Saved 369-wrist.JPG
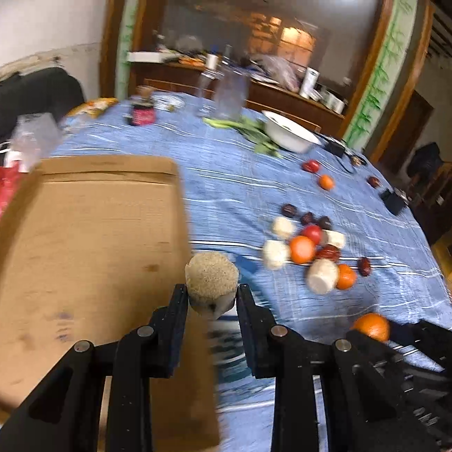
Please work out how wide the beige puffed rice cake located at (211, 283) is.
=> 28 mm
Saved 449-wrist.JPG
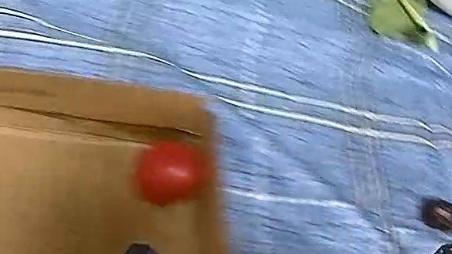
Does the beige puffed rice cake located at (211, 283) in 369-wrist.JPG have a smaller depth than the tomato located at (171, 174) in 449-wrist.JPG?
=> yes
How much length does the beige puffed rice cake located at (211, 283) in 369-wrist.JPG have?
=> 42 mm
